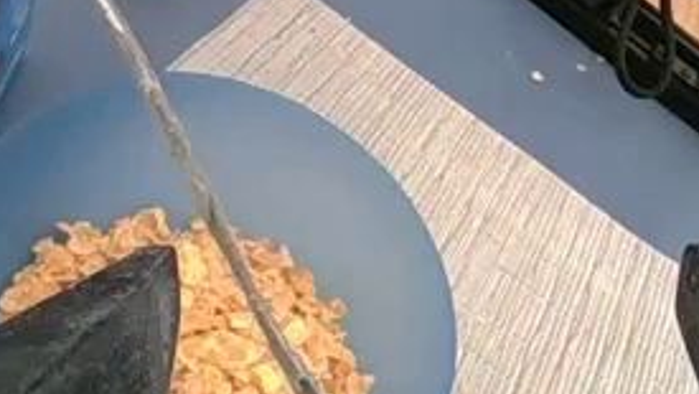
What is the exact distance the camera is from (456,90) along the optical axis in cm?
49.2

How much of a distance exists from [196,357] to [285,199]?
0.281 feet

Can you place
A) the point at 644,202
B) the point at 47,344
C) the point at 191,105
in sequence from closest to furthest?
1. the point at 47,344
2. the point at 191,105
3. the point at 644,202

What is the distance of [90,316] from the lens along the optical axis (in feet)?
0.281

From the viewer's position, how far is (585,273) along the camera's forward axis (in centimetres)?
45.3

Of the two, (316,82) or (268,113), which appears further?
(316,82)

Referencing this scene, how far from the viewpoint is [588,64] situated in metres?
0.572

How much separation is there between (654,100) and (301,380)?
398 millimetres

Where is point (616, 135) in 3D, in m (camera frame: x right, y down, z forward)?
(0.176, -0.040, 0.538)

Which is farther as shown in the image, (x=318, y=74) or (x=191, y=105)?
(x=318, y=74)

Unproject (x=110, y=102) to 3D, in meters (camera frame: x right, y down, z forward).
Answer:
(-0.088, -0.035, 0.303)

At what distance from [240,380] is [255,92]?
0.366 feet

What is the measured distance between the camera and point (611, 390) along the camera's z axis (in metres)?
0.415

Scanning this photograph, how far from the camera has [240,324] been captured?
297 mm

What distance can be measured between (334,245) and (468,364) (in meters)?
0.094

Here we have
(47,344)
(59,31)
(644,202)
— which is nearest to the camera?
(47,344)

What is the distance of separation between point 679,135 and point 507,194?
0.184 m

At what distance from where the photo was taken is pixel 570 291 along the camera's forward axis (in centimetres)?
44.1

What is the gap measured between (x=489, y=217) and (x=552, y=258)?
42 millimetres

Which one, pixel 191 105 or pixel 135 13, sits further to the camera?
pixel 135 13

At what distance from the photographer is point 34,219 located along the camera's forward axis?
0.978 ft

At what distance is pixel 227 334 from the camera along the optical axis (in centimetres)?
29.2

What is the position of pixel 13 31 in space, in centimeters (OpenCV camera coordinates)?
(-13.1, -6.5, 31.9)
